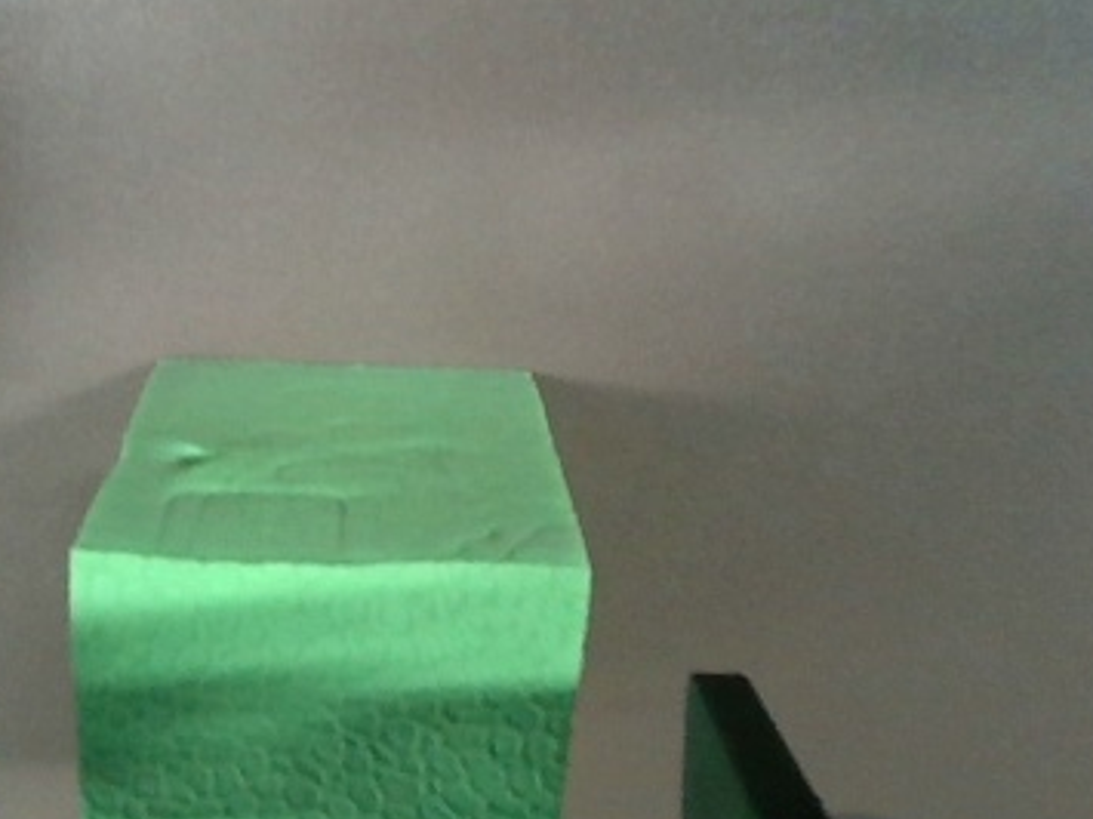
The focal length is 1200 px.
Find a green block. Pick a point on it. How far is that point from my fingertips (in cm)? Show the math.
Where the fingertips would meet: at (335, 732), depth ≈ 16.4 cm
Green block: at (334, 577), depth ≈ 13.8 cm
Forward = object depth − fingertip depth = 13.8 − 16.4 = -2.6 cm
Right of the fingertips ≈ 0.2 cm
Down from the fingertips ≈ -2.8 cm
Distance = √(forward² + right² + down²) = √((-2.6)² + 0.2² + (-2.8)²) = 3.8 cm
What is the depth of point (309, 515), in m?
0.149
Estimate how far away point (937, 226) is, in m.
0.188
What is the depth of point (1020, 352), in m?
0.193
